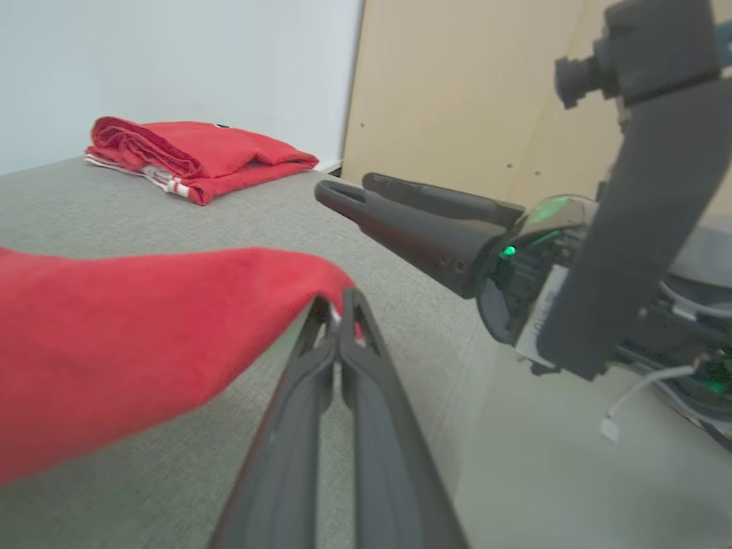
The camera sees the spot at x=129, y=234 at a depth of 268 millimetres.
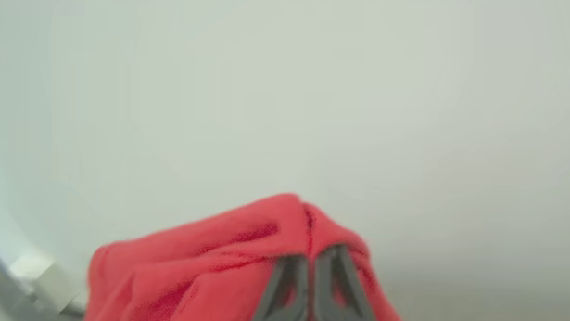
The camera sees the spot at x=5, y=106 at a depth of 552 millimetres.
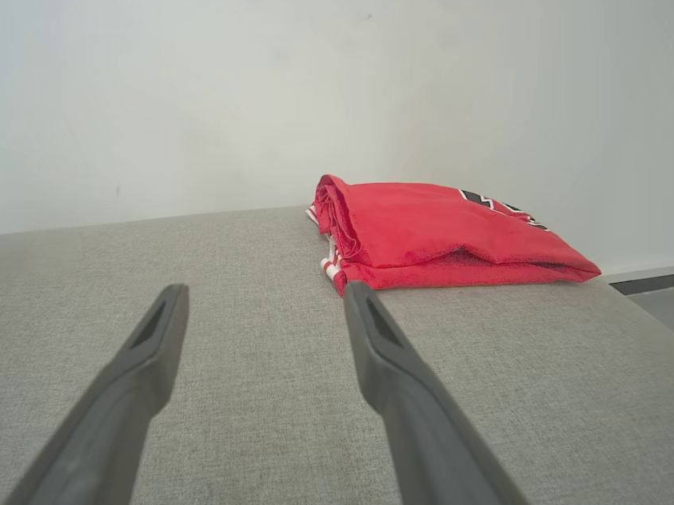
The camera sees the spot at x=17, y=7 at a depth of 439 millimetres.
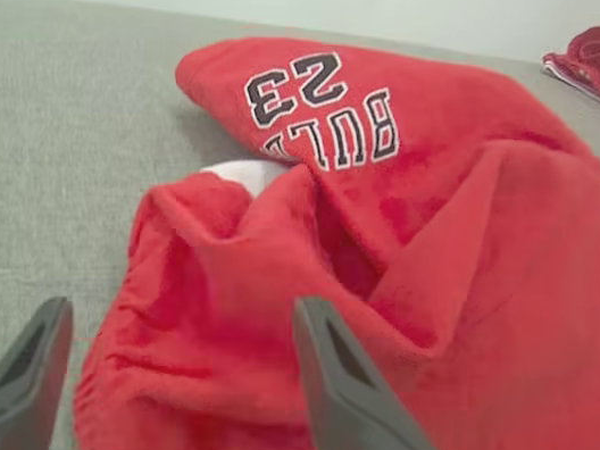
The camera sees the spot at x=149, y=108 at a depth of 265 millimetres.
